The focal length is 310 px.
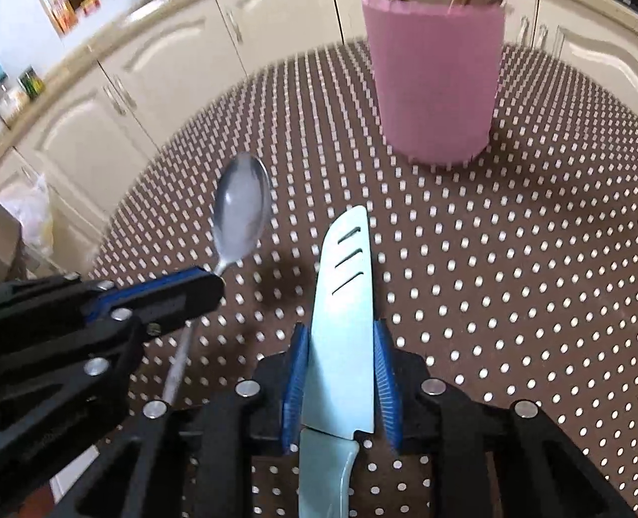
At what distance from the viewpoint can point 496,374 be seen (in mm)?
124

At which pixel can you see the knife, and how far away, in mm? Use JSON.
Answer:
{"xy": [344, 304], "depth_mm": 126}

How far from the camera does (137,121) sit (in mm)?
868

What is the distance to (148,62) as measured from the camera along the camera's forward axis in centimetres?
73.3

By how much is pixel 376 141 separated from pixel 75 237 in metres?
1.372

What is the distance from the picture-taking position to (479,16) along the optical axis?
0.088 metres

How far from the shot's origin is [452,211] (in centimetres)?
17.3

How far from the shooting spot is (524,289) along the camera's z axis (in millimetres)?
140

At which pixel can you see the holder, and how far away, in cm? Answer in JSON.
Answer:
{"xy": [434, 73], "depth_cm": 12.2}

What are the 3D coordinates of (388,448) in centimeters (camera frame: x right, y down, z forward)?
(3.1, 8.8, 12.2)

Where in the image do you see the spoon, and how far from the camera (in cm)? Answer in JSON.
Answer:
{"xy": [242, 209], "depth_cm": 12.7}

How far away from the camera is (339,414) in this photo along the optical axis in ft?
0.357

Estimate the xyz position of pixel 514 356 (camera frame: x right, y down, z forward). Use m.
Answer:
(0.095, 0.049, 0.125)

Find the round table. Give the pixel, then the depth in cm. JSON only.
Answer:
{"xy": [564, 269], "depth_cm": 13.6}

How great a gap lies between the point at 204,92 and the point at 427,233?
1069mm

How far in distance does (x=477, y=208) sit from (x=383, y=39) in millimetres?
112

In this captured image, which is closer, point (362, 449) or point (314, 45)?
point (362, 449)

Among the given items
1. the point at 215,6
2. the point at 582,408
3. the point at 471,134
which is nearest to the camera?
the point at 582,408

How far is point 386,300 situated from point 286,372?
81 mm

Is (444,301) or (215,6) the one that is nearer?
(444,301)

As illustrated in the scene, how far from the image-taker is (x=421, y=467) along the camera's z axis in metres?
0.113
